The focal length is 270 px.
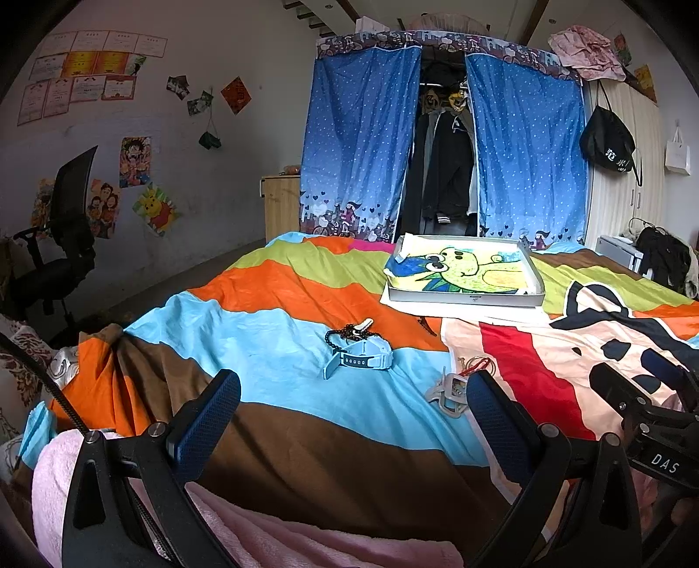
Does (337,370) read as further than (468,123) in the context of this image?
No

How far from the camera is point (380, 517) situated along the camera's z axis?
0.569 feet

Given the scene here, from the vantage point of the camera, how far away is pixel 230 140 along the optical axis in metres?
2.05

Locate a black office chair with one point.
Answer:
(60, 245)

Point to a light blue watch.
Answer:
(361, 356)

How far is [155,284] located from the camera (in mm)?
1677

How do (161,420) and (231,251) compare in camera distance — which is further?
(231,251)

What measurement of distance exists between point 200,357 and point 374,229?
4.014 feet

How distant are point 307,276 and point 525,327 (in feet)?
1.71

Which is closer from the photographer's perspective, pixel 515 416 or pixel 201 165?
pixel 515 416

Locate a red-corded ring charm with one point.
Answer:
[479, 367]

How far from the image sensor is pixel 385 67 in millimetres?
1050

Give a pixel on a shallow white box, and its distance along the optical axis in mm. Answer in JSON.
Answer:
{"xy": [468, 299], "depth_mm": 513}

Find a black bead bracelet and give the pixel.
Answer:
(350, 335)

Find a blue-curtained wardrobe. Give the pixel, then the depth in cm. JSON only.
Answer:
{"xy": [441, 144], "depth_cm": 118.0}

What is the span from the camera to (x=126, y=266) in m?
1.41

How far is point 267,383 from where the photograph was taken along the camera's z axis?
31.2cm

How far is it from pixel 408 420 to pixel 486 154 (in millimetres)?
1309

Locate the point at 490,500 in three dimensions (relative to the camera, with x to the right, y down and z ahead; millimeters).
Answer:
(142, 208, 184)

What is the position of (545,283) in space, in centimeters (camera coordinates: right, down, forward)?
(49.4, -2.8, 55.2)

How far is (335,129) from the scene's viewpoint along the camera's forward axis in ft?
4.32

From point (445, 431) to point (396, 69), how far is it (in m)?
1.56

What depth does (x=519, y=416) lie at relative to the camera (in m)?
0.07
